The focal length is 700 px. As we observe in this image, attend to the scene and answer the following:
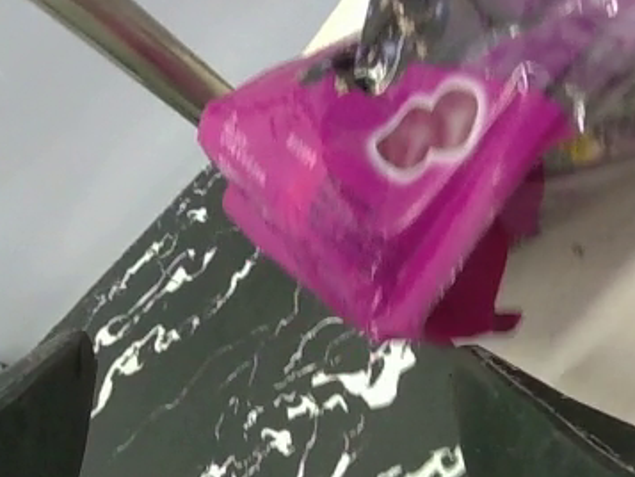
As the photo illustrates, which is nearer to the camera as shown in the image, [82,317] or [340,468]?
[340,468]

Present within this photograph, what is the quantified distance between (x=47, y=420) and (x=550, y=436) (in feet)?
0.261

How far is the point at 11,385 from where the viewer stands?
106 mm

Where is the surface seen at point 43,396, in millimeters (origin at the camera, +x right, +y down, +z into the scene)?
(-46, 26, 112)

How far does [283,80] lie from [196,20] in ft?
1.009

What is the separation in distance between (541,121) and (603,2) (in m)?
0.031

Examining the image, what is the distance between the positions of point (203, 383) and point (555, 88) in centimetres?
28.8

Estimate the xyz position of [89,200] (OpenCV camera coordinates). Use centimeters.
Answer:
(-18.2, -3.0, 54.6)

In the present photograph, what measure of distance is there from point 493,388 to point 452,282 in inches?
1.51

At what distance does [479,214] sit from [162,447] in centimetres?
29.1

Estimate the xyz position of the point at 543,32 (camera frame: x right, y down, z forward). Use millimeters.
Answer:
(48, -44, 153)

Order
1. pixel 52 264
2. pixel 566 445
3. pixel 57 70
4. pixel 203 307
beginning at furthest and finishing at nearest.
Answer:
pixel 52 264 → pixel 57 70 → pixel 203 307 → pixel 566 445

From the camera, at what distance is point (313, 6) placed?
0.514 meters

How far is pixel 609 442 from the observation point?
0.092 meters

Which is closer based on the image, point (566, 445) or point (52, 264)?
point (566, 445)

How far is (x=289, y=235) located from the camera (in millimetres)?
197

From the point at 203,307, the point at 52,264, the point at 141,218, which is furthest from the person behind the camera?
the point at 52,264

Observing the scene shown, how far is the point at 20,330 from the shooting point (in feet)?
1.979

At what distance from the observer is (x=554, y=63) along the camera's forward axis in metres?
0.146

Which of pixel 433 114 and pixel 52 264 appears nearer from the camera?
pixel 433 114

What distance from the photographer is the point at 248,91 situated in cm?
22.6

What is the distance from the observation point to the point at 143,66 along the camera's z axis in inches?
11.21

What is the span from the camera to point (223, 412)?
364mm
